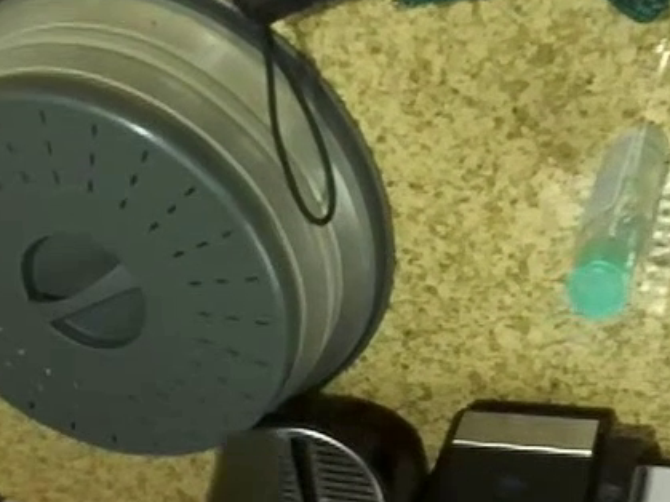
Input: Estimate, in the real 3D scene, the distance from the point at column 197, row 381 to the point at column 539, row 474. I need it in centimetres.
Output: Around 17.4cm, point to point.
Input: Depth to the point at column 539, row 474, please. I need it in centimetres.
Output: 55.7cm, roughly.
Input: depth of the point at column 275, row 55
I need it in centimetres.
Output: Roughly 54.7cm from the viewpoint.
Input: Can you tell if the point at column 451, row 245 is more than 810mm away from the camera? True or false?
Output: false
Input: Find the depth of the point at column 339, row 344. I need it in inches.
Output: The camera is 24.1in from the point at column 339, row 344.
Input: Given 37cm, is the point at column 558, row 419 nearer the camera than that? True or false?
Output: false
